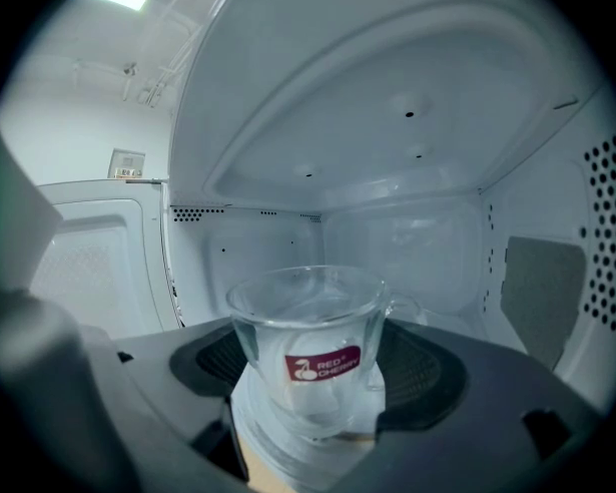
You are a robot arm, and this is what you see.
Prompt: Between the surface at (396, 334) and the surface at (276, 229), which is nearer the lens?
Response: The surface at (396, 334)

Prompt: Between the surface at (184, 295) and the surface at (226, 280), which is nearer the lens?
Response: The surface at (184, 295)

Prompt: Between the surface at (424, 277) and the surface at (293, 258), which is nearer the lens?
Response: The surface at (424, 277)

Prompt: What is the distance between the camera and the surface at (283, 203)?
Response: 218 mm

Prompt: Estimate the real-world distance between the surface at (283, 203) and the surface at (276, 229).
Response: 52 mm

Prompt: Determine the distance from the surface at (424, 277) to the surface at (184, 295).
Response: 324 mm

